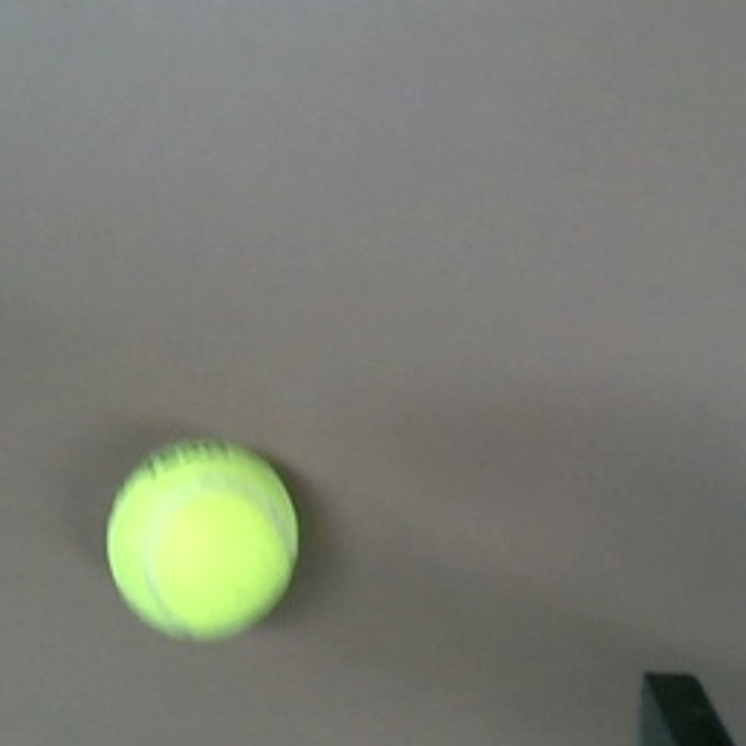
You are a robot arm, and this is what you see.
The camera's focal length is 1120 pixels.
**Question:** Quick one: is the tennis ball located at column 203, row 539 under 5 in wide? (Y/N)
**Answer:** Y

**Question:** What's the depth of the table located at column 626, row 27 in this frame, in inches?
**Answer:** 16.1 in

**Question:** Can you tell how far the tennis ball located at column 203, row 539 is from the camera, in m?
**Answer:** 0.390 m

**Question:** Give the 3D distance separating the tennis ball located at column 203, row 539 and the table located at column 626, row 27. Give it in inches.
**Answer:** 9.4 in

